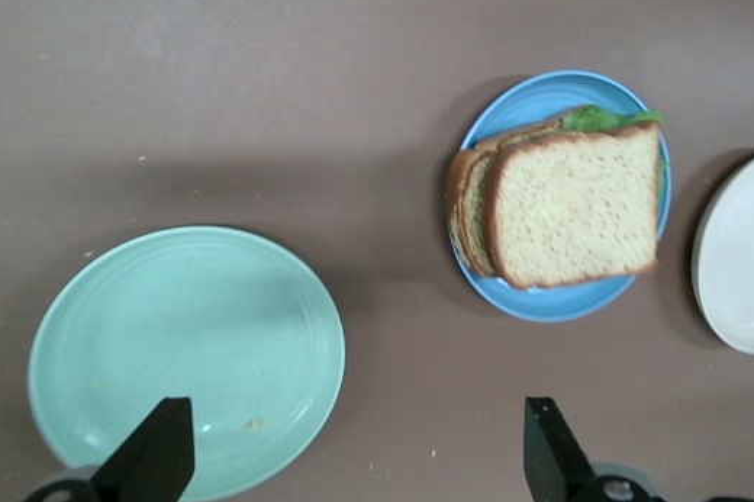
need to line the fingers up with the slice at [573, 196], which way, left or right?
right
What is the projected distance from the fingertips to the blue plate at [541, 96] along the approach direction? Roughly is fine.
0.28 m
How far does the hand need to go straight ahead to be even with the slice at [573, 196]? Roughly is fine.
0.24 m
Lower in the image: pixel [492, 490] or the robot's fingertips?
pixel [492, 490]
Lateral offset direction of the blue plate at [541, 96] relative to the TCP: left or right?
right
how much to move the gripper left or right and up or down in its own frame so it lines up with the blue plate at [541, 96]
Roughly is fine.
right by 0.12 m, up by 0.11 m
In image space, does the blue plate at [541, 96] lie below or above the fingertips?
above
